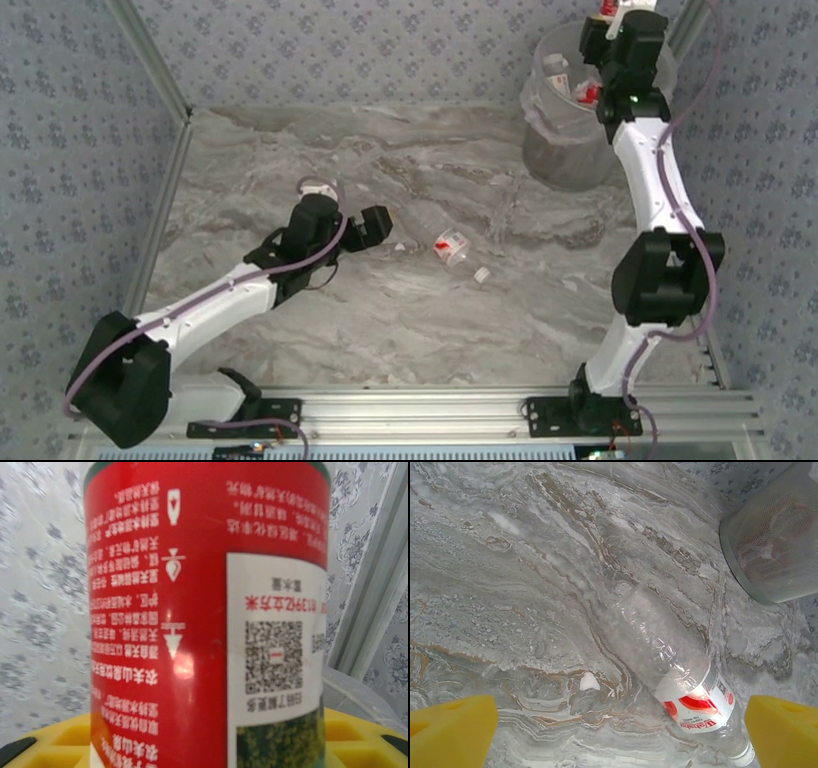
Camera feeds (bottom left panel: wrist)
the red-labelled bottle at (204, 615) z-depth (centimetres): 5
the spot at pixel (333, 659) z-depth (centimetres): 40
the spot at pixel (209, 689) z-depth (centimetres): 5
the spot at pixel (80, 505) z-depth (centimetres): 23
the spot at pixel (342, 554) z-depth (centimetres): 31
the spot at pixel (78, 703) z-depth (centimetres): 37
